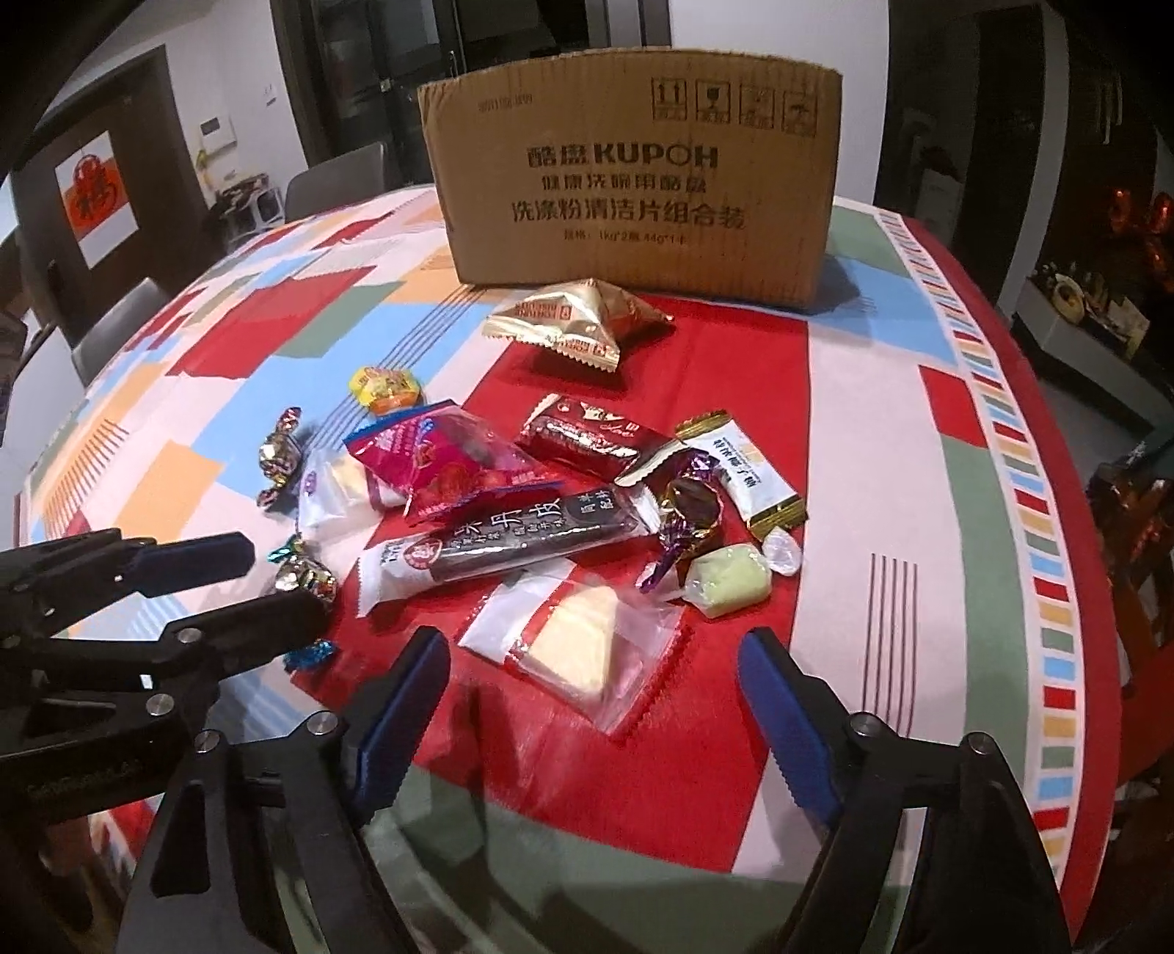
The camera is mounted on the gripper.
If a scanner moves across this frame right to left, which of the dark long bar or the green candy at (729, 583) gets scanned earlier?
the green candy

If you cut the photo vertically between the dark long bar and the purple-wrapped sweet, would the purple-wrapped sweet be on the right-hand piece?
yes

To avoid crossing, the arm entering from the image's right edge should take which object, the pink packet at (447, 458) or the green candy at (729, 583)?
the green candy

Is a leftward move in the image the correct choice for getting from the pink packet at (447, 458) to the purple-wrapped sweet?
no

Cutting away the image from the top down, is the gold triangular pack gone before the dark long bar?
yes

